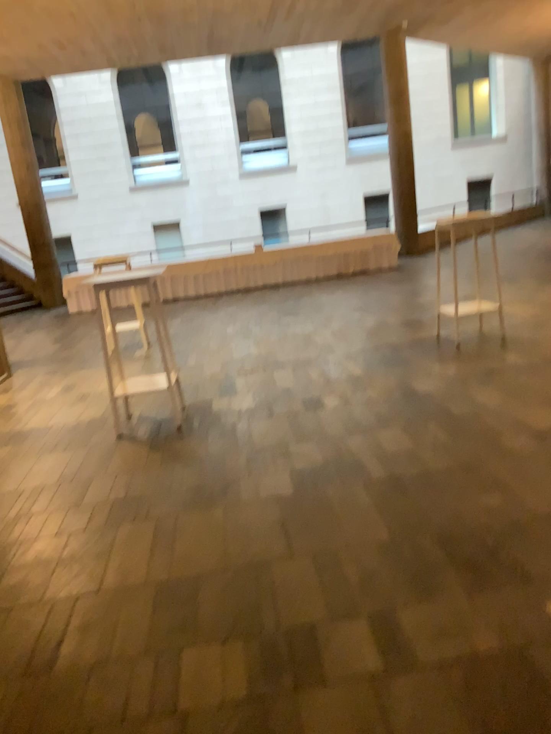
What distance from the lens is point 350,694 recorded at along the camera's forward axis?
194cm

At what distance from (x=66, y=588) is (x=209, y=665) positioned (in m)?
0.91

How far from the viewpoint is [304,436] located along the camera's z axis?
13.5ft

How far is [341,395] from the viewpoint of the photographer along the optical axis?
191 inches

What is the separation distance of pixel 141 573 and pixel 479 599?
1.45m

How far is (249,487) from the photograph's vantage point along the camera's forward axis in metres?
3.48

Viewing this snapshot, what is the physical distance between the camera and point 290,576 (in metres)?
2.59

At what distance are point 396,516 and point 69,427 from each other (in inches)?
119

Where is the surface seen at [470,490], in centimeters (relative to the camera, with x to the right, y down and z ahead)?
(100, 67, 311)

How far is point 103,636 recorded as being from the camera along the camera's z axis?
92.7 inches

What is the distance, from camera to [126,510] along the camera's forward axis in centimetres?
339

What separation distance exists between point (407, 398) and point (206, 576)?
94.4 inches

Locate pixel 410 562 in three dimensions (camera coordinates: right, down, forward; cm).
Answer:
(58, 86, 258)

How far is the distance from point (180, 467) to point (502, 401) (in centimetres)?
226

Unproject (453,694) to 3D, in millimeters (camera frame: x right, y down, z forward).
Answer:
(558, 1044, 1896)

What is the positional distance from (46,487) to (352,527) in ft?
6.71

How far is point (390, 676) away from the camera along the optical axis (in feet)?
6.50

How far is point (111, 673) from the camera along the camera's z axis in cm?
216
